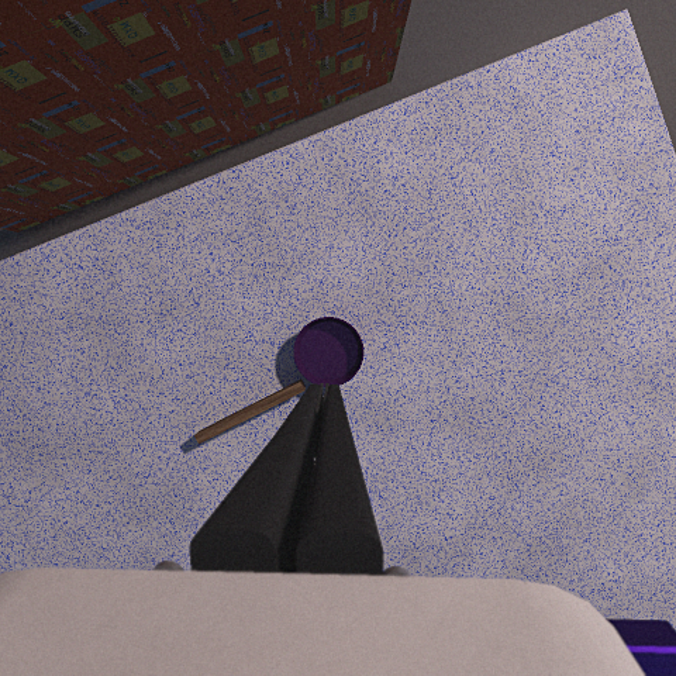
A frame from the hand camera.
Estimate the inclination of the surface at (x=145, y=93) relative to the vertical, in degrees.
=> 0 deg
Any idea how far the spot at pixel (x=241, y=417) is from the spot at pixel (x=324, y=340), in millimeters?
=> 99mm
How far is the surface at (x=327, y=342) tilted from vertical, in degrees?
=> 90 deg
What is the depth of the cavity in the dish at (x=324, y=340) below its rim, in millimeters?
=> 13mm
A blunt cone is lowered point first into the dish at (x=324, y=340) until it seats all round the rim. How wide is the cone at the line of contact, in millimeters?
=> 58mm
